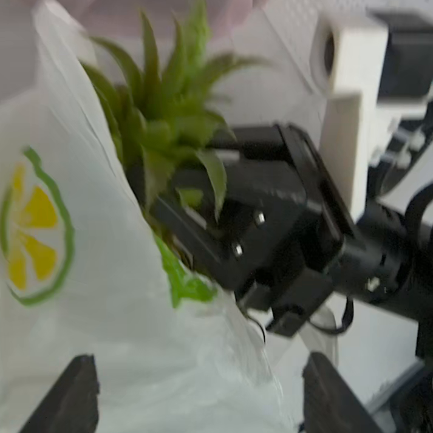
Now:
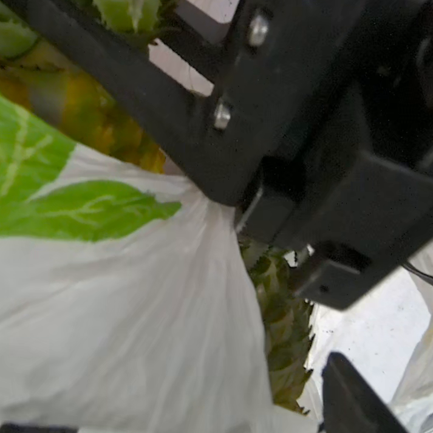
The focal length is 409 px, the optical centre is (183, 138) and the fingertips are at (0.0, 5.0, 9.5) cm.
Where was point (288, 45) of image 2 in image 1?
[271, 225]
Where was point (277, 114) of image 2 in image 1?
[263, 250]
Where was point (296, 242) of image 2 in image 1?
[273, 306]
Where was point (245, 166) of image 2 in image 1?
[245, 273]
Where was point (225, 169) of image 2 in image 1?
[235, 274]
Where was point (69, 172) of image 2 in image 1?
[187, 274]
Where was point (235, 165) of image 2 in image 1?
[240, 273]
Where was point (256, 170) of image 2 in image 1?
[251, 275]
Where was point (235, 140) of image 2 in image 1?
[242, 261]
